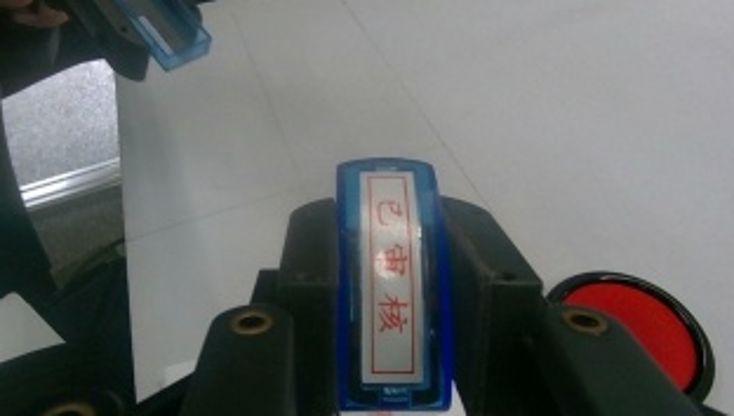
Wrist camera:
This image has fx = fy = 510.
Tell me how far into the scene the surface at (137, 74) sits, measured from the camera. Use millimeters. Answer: 204 millimeters
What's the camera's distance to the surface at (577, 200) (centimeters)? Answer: 29.0 centimeters
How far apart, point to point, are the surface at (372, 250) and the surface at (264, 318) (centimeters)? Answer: 2.6 centimeters
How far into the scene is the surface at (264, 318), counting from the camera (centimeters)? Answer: 7.2 centimeters
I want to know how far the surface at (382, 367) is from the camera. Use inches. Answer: 3.4 inches
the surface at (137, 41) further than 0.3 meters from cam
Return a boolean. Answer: false
